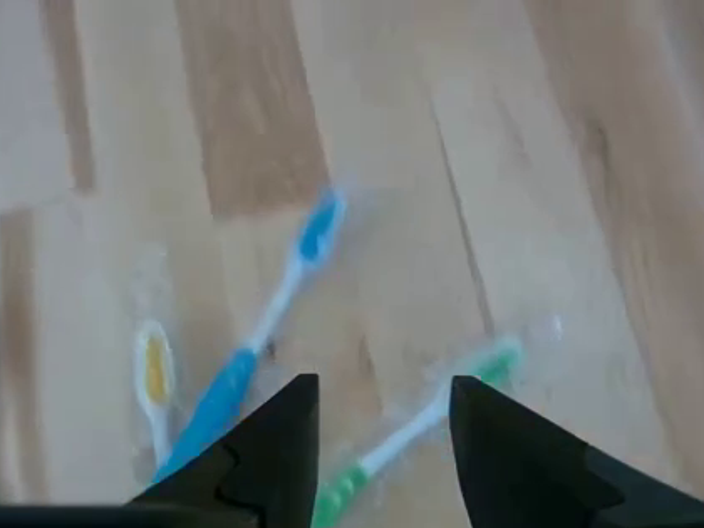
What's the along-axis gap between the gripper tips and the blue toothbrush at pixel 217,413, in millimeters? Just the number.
65
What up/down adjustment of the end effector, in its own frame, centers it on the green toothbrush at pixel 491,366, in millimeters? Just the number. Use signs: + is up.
-28
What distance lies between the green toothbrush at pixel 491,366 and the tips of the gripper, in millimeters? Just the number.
85
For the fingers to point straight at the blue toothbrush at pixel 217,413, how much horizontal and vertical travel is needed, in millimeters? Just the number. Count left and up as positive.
[+51, -45]
